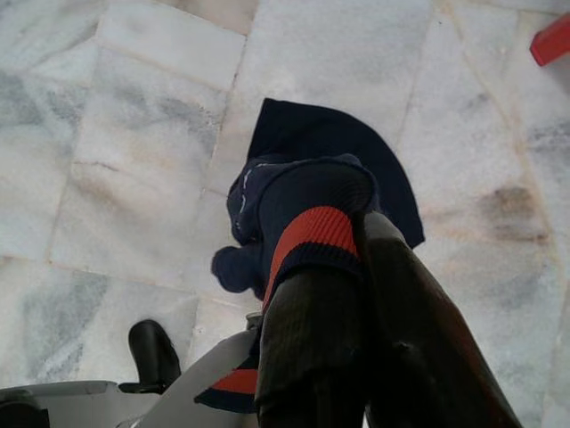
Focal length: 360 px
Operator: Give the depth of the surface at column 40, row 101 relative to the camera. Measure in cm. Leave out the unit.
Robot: 71.7
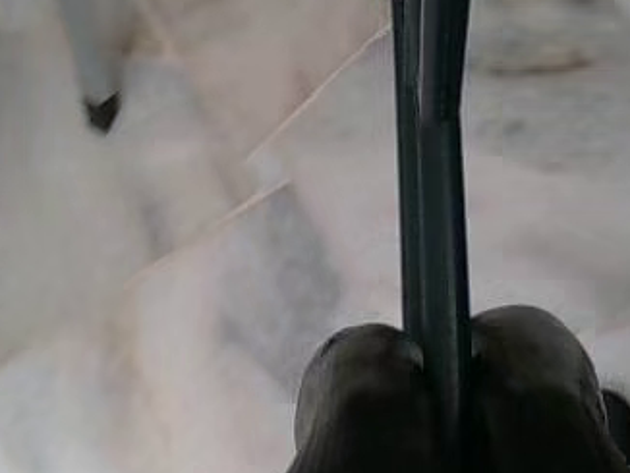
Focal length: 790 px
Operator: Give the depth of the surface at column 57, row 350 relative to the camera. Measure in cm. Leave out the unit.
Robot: 73.8
